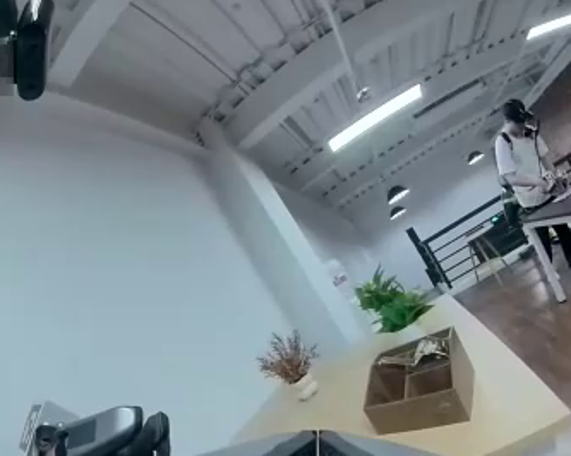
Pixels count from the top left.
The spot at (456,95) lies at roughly 3.61 m from the camera.
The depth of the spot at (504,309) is 1.88 m.
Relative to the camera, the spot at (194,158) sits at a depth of 2.27 m.
